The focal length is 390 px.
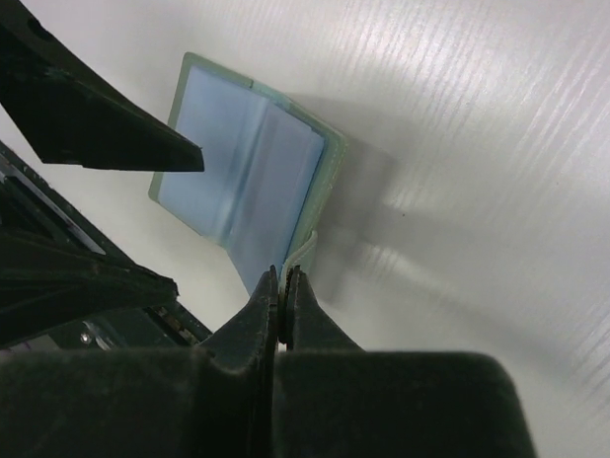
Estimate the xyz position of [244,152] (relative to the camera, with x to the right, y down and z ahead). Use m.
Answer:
(-0.034, -0.043, 0.219)

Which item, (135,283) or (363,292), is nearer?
(135,283)

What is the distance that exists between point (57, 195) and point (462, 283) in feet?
1.181

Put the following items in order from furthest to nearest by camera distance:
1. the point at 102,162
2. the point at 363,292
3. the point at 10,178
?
the point at 10,178 > the point at 363,292 > the point at 102,162

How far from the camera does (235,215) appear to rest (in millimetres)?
227

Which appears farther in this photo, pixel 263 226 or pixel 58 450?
pixel 263 226

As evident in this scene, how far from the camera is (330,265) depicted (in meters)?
0.215

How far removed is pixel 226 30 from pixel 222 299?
0.170 metres

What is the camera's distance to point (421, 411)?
0.031 metres

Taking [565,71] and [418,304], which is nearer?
[565,71]

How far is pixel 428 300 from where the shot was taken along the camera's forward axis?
188 millimetres

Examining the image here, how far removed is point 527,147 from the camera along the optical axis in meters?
0.157

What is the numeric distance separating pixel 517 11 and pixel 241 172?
14.9 cm

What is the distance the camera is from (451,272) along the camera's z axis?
0.593 ft

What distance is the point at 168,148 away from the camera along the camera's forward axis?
0.181 metres

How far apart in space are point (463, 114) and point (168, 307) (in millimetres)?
252

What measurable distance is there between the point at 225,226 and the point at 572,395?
7.48 inches

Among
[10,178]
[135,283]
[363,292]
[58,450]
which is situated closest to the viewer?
[58,450]

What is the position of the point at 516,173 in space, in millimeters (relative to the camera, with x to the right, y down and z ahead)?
(88, -23, 160)

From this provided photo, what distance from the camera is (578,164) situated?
5.86 inches

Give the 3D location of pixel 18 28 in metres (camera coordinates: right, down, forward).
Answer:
(-0.102, -0.072, 0.137)

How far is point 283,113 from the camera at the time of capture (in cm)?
19.6

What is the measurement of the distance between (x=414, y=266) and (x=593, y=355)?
0.261 ft
